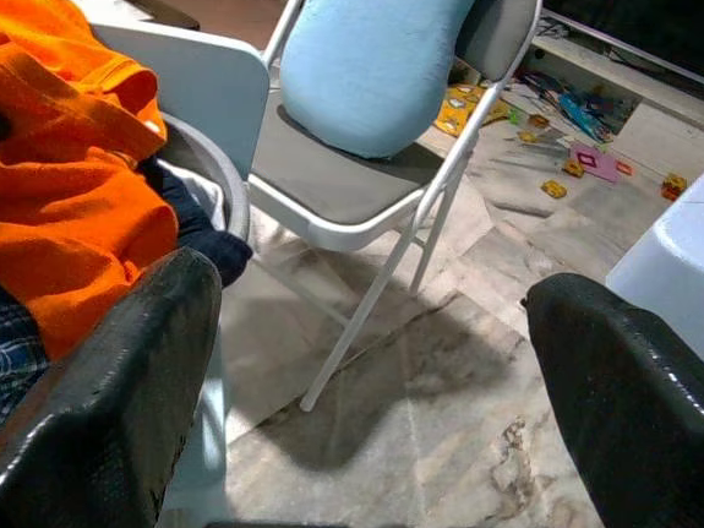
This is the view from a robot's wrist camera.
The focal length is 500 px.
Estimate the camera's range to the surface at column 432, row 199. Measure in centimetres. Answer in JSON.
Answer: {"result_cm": 82.3}
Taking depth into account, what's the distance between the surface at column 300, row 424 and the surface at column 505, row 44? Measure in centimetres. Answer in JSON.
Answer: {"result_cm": 72.4}
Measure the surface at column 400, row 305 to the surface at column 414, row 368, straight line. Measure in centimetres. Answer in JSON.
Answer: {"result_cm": 17.2}
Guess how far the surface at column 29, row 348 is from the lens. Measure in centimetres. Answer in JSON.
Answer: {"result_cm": 24.4}
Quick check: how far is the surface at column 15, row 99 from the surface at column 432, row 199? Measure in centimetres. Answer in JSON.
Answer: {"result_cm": 64.0}
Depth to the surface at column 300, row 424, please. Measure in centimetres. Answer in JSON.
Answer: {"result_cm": 91.9}
